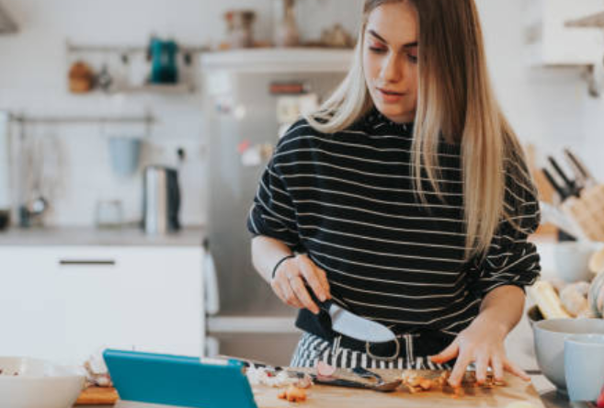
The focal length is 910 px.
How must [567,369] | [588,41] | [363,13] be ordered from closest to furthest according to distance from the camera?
[567,369], [363,13], [588,41]

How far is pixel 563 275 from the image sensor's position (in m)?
2.58

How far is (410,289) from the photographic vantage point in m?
1.68

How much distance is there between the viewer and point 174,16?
439 centimetres

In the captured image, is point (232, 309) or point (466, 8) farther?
point (232, 309)

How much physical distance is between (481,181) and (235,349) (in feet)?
8.24

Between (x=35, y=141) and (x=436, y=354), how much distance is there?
3196 mm

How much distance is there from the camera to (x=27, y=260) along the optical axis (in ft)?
12.3

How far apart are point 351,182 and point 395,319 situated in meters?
0.27

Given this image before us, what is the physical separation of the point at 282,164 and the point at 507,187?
16.4 inches

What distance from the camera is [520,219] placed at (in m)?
1.66

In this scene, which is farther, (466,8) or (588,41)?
(588,41)

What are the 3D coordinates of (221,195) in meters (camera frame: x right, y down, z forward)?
(-0.35, -0.04, 3.93)

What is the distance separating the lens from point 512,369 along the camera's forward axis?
1.45 metres

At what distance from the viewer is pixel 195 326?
3.79 meters

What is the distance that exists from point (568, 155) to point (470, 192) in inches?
70.4

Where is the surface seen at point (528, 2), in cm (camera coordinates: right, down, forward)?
(89, -80, 363)

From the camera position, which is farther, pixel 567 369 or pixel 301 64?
pixel 301 64

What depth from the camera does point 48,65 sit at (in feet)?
14.5

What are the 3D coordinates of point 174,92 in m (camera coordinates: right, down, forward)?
(-0.61, -0.53, 4.33)

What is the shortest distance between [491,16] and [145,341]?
76.8 inches

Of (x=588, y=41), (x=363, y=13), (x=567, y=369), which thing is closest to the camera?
(x=567, y=369)

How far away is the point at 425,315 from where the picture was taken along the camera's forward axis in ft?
5.53
